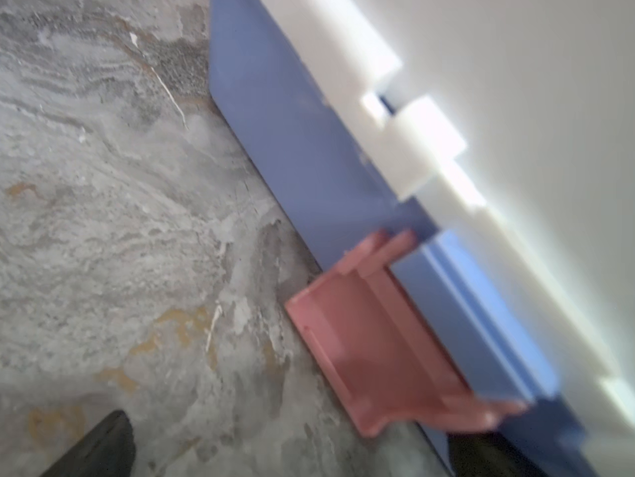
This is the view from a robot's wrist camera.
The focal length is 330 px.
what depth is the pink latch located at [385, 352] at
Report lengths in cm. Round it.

10cm

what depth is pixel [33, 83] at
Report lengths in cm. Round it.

12cm

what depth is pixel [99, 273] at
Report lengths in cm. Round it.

11cm

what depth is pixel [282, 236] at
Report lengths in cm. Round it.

14cm

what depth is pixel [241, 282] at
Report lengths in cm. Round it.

12cm

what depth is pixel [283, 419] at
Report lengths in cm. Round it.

11cm

